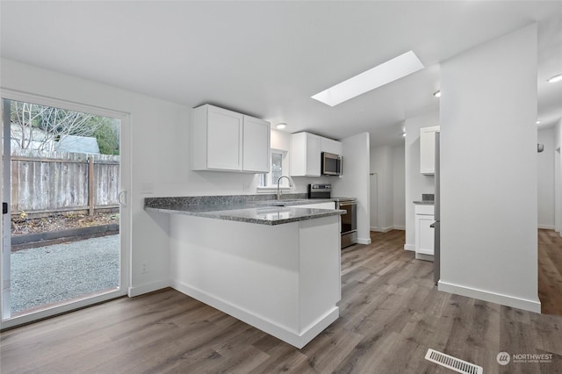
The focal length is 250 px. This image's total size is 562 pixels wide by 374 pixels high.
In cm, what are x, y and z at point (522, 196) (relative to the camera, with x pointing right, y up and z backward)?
(217, -8, -229)

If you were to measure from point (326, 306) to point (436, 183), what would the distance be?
6.24ft

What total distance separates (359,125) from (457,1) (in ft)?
9.14

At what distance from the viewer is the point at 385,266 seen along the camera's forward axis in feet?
11.8

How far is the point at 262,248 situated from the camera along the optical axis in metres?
1.96

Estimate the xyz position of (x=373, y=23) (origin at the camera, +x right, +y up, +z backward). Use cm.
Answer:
(74, 130, -202)

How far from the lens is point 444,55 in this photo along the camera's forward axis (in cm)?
262

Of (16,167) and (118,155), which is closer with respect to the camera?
(16,167)

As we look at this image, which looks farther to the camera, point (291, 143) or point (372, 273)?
point (291, 143)

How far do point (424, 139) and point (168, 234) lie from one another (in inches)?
158

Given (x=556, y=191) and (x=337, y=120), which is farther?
(x=556, y=191)

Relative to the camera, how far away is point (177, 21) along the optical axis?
5.83 ft

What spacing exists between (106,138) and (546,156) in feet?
29.2

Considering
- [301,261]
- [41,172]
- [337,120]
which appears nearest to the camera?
[301,261]

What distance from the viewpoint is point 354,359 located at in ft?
5.27

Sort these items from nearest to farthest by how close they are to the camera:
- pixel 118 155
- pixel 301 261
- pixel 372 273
1. pixel 301 261
2. pixel 118 155
3. pixel 372 273

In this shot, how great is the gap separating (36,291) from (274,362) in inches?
84.8

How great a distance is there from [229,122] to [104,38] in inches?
58.1

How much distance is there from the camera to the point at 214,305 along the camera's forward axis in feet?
7.74

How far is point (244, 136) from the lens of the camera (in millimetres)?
3342

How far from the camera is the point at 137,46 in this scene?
1.97m

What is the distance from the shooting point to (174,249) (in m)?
2.88

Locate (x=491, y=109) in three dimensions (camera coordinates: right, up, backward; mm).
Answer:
(2014, 744, -2436)
